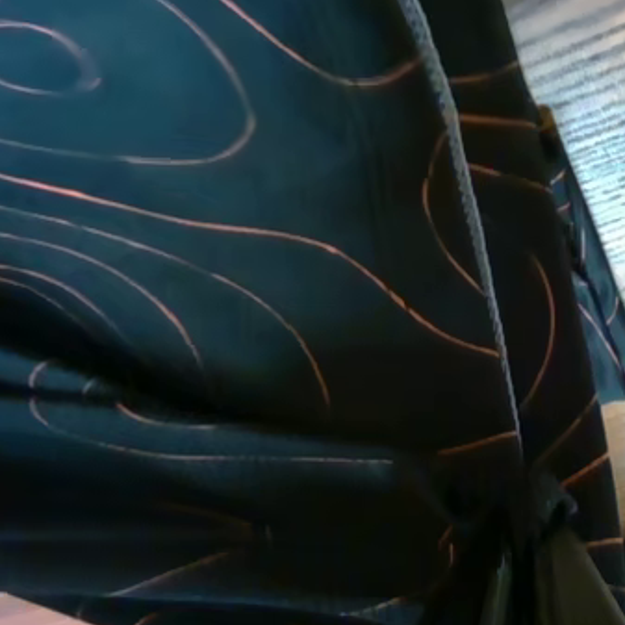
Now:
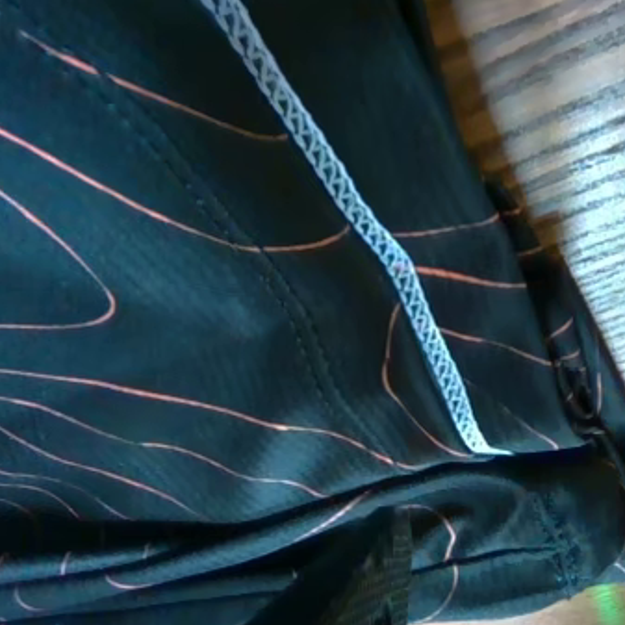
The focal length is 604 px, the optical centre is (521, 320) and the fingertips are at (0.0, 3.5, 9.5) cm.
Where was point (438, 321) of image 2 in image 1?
[469, 160]
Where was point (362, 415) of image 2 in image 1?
[392, 226]
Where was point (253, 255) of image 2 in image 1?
[347, 90]
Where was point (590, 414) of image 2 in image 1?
[577, 260]
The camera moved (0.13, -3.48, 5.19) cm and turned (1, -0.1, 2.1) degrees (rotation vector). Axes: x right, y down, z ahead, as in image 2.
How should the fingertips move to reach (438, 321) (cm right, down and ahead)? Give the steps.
Same point in image 1: (469, 160)
Lens distortion: small
With the camera's turn undone = (469, 160) rotated by (-1, 0.1, -2.1) degrees = (465, 173)
Parallax in y = 173 - 321 = -148 px
Pixels from centre = 173 - 320 = -147 px
Depth = (focal length * move down - pixels from centre * move ahead) / parallax = (604 * (-3.48) - (-147) * 5.19) / (-148) = (-2101.92 - (-762.93)) / (-148) = -1338.99 / (-148) = 9.0 cm
Right of the camera = (x - centre x) * depth / focal length = (438 - 521) * 9.0 / 604 = -1.2 cm
Down from the camera = (y - centre y) * depth / focal length = (321 - 320) * 9.0 / 604 = 0.0 cm
From the fingertips = (right, down, depth) - fingertips = (-1.2, 0.0, 9.0) - (0.0, 3.5, 9.5) = (-1.2, -3.5, -0.5) cm
Between the fingers? no
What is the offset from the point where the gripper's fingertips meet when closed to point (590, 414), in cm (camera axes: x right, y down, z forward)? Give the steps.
Same point in image 1: (577, 260)
Lens distortion: small
With the camera's turn undone = (577, 260) rotated by (-1, 0.1, -2.1) degrees = (576, 269)
Parallax in y = 269 - 414 = -145 px
Pixels from centre = 269 - 320 = -51 px
Depth = (focal length * move down - pixels from centre * move ahead) / parallax = (604 * (-3.48) - (-51) * 5.19) / (-145) = (-2101.92 - (-264.69)) / (-145) = -1837.23 / (-145) = 12.7 cm
Right of the camera = (x - centre x) * depth / focal length = (590 - 521) * 12.7 / 604 = 1.5 cm
Down from the camera = (y - centre y) * depth / focal length = (414 - 320) * 12.7 / 604 = 2.0 cm
From the fingertips = (right, down, depth) - fingertips = (1.5, 2.0, 12.7) - (0.0, 3.5, 9.5) = (1.5, -1.5, 3.2) cm
Between the fingers? no
